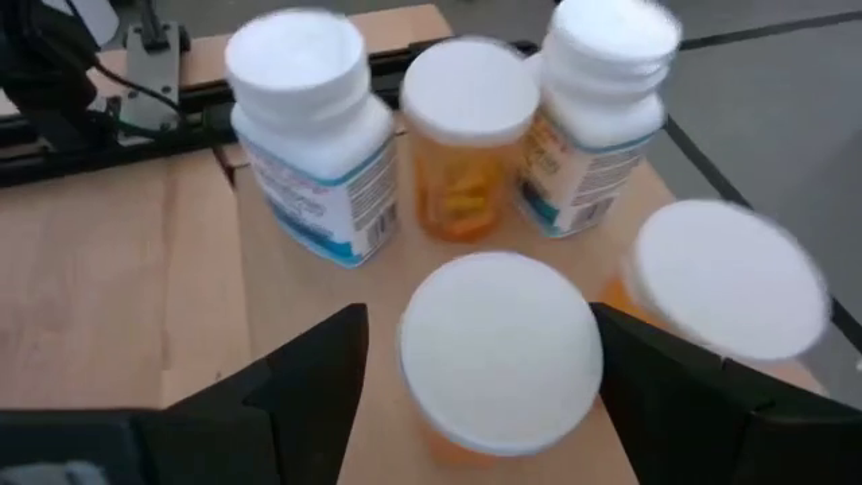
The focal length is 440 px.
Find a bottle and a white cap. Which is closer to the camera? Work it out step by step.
Bottle: pixel (310, 116), depth ~ 12.3 cm
White cap: pixel (501, 344), depth ~ 8.9 cm
Depths: 8.9 < 12.3
Closer: white cap
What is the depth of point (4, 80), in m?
0.312
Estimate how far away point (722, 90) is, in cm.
182.5
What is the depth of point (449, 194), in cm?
15.8
